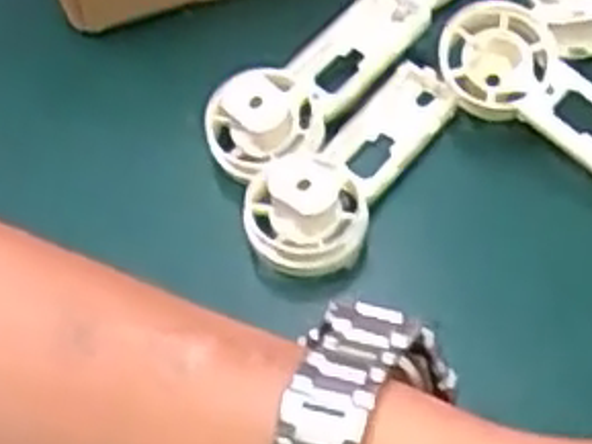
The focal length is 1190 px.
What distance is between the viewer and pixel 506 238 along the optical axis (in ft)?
1.29

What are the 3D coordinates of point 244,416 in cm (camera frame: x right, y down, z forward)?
(-1.3, 4.9, 30.4)

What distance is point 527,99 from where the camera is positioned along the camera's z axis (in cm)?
40.2

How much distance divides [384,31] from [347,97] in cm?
3.1

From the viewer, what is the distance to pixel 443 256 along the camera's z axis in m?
0.39

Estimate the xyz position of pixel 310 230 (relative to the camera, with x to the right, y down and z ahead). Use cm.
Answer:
(0.5, 0.3, 38.7)

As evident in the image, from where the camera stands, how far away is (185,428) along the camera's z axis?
30.7cm

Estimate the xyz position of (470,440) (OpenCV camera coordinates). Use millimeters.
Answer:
(44, 55, 295)

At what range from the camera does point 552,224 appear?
0.40 metres

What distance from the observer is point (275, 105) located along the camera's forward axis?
1.328 feet

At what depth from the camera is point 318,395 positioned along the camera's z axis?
29.6 centimetres

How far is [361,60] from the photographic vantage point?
430 mm

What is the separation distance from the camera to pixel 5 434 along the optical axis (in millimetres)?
312
